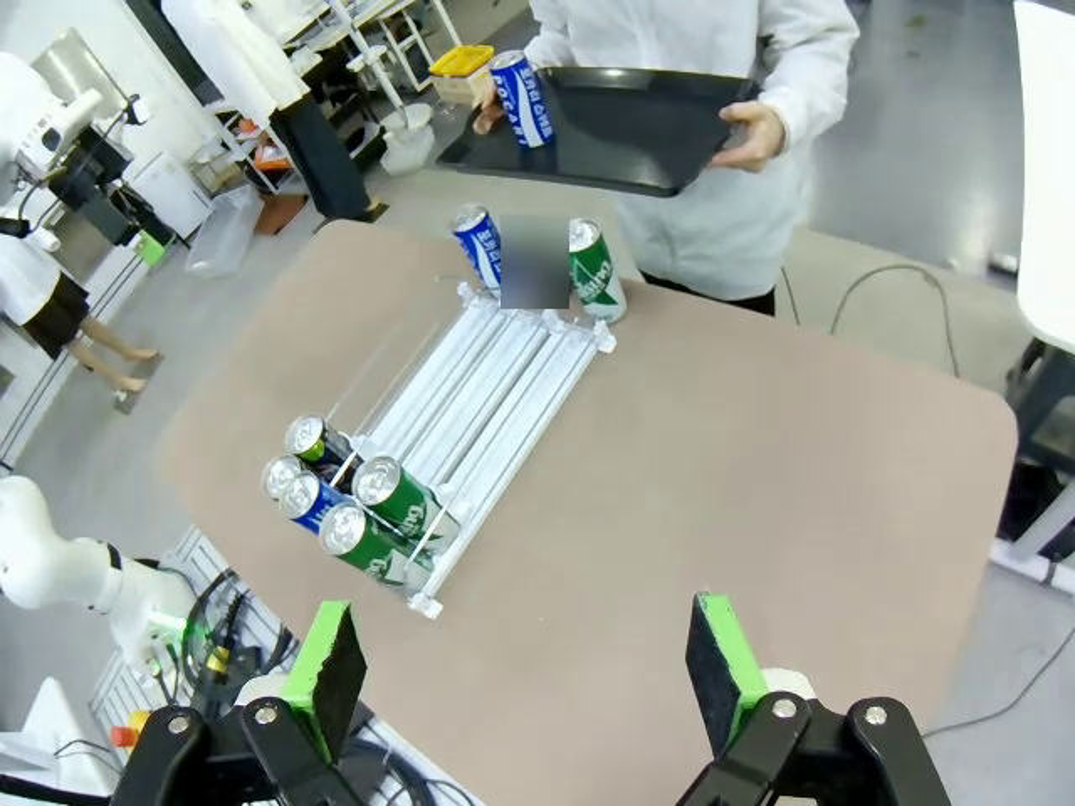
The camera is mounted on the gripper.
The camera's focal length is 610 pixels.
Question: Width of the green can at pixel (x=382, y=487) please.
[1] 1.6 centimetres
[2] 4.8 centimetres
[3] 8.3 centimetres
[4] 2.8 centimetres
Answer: 2

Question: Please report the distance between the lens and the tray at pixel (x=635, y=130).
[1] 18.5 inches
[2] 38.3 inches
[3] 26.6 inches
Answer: 3

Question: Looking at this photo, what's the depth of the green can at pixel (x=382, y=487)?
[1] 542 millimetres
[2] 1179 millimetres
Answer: 1

